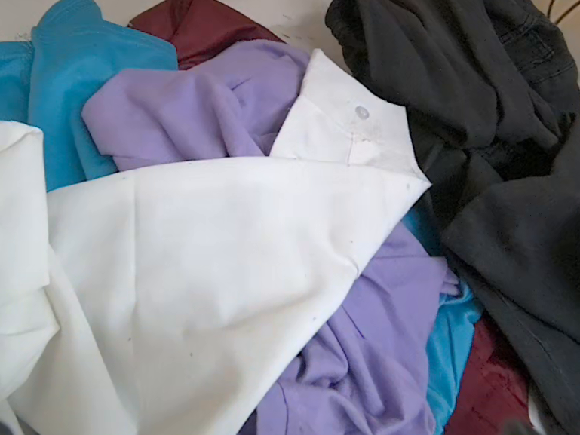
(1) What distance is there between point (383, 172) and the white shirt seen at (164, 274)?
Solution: About 173 mm.
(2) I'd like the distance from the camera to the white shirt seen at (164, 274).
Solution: About 301 mm.
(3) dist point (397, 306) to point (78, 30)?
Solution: About 313 mm.
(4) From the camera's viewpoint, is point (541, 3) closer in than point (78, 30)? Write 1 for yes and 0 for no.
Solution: 0
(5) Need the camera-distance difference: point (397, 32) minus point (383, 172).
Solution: About 63 mm.
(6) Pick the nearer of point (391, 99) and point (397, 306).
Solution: Point (397, 306).
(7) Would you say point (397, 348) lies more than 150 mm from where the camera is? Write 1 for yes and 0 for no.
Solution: 1
